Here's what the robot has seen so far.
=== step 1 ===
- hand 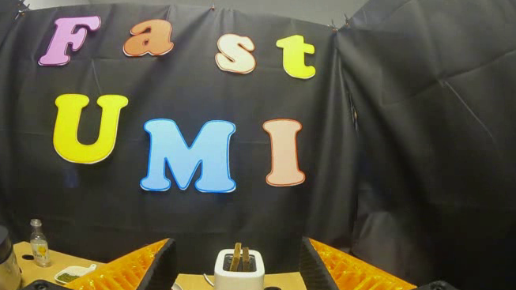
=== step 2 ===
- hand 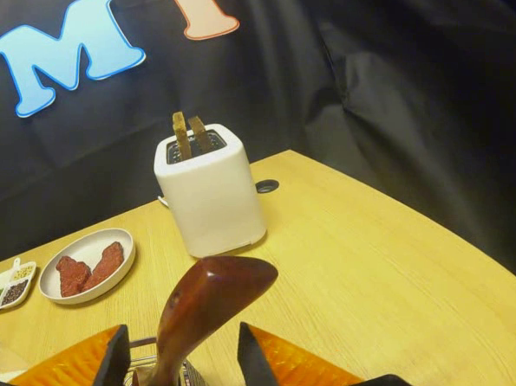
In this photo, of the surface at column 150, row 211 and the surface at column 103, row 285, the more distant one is the surface at column 150, row 211.
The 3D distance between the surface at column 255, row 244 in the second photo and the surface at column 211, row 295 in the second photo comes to 307 mm.
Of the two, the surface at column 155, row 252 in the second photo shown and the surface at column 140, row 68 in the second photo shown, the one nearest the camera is the surface at column 155, row 252 in the second photo shown.
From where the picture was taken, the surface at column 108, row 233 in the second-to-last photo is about 792 mm away.
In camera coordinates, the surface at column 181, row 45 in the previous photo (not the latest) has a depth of 1024 mm.
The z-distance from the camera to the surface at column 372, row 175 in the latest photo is 712 mm.
